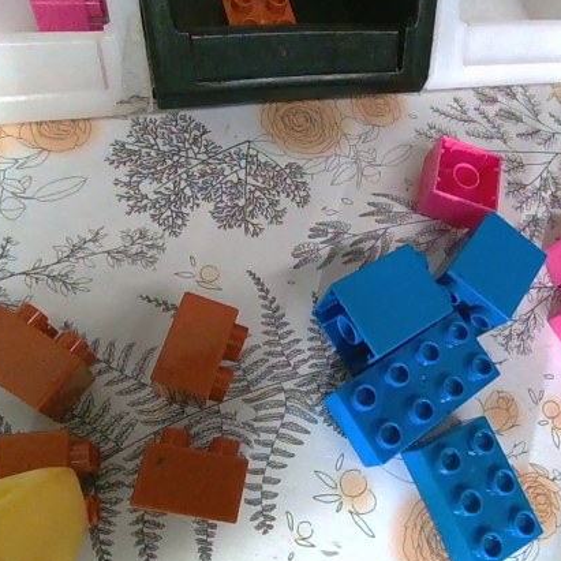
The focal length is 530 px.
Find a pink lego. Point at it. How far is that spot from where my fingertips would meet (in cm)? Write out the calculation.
Where the fingertips would meet: at (346, 490), depth ≈ 9.4 cm
Pink lego: at (460, 179), depth ≈ 24.5 cm
Ahead = object depth − fingertip depth = 24.5 − 9.4 = 15.1 cm
Right of the fingertips ≈ 5.6 cm
Down from the fingertips ≈ -8.8 cm
Distance = √(ahead² + right² + down²) = √(15.1² + 5.6² + (-8.8)²) = 18.4 cm
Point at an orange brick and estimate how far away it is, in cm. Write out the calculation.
Location: (247, 8)
Edge pixels: (224, 7), (290, 7)
Apparent size = 290 − 224 = 66 px
True size ≈ 2.9 cm
Depth = focal length × true size ÷ apparent size = 530 × 2.9 ÷ 66 = 23.3 cm
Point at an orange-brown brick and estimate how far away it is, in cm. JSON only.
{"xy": [41, 363], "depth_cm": 15.9}
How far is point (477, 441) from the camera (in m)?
0.198
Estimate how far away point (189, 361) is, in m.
0.171
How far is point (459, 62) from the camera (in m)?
0.242
